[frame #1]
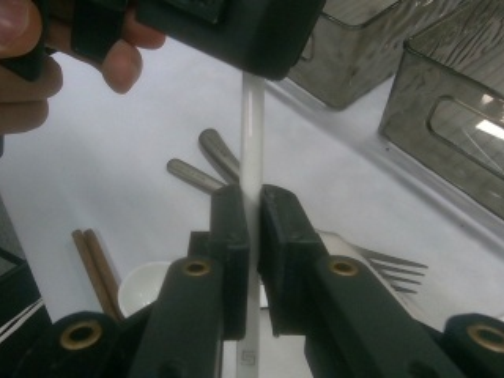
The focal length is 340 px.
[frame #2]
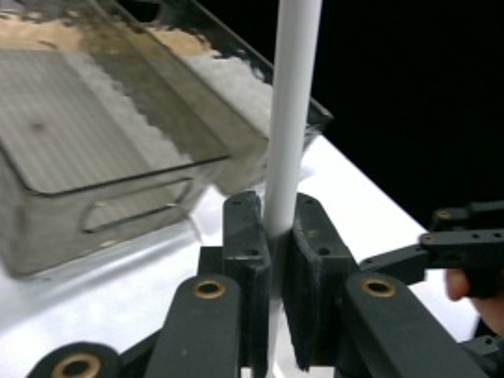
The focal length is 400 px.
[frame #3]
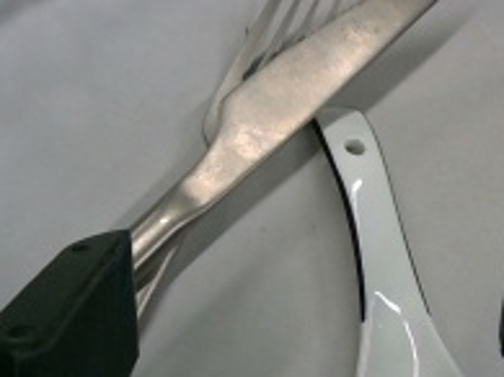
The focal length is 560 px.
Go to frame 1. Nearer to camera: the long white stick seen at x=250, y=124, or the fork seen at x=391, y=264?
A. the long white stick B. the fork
A
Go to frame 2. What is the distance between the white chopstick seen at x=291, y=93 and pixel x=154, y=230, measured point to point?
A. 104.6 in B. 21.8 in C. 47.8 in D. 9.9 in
D
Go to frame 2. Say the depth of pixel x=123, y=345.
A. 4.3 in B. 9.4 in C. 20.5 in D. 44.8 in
B
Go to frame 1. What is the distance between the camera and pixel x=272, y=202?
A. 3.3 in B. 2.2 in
A
